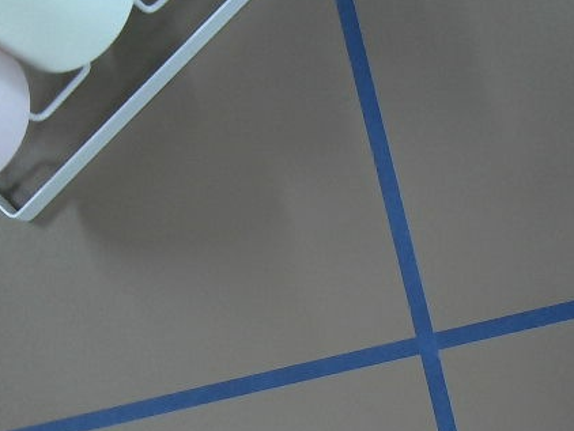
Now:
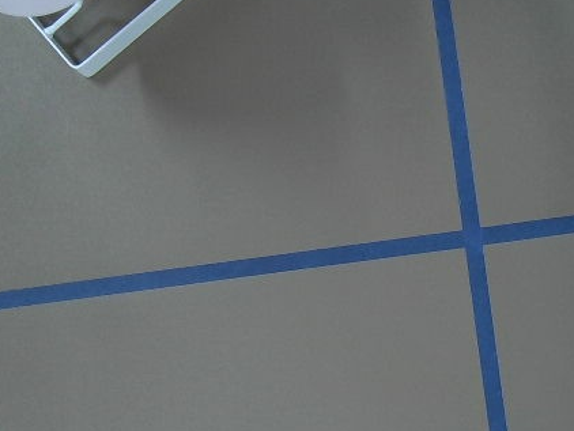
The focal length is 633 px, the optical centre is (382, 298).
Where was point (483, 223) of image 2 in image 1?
[436, 328]
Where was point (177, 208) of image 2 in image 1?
[128, 343]
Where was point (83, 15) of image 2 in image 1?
[19, 160]
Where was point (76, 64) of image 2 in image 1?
[15, 212]
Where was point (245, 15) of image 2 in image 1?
[178, 144]
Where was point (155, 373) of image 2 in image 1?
out of view
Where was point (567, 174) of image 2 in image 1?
[515, 271]
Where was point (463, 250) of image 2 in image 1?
[418, 357]
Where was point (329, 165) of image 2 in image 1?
[276, 284]
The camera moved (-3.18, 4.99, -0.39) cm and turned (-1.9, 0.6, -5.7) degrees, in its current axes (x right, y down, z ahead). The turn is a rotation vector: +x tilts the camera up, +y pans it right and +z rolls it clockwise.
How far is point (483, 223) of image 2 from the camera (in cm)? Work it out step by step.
In image 1: (436, 328)
Lens distortion: small
With the camera's turn undone = (436, 328) rotated by (1.9, -0.6, 5.7) degrees = (427, 312)
Disparity in y = 312 - 223 = 89 px
Pixels from centre = 312 - 298 = 14 px
Depth = (focal length * move down - pixels from centre * move ahead) / disparity = (633 * 4.99 - 14 * (-0.39)) / 89 = (3158.67 - (-5.46)) / 89 = 3164.13 / 89 = 35.6 cm
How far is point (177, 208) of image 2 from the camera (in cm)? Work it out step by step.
In image 1: (128, 343)
Lens distortion: small
With the camera's turn undone = (128, 343) rotated by (1.9, -0.6, 5.7) degrees = (118, 296)
Disparity in y = 296 - 208 = 88 px
Pixels from centre = 296 - 298 = -2 px
Depth = (focal length * move down - pixels from centre * move ahead) / disparity = (633 * 4.99 - (-2) * (-0.39)) / 88 = (3158.67 - 0.78) / 88 = 3157.89 / 88 = 35.9 cm
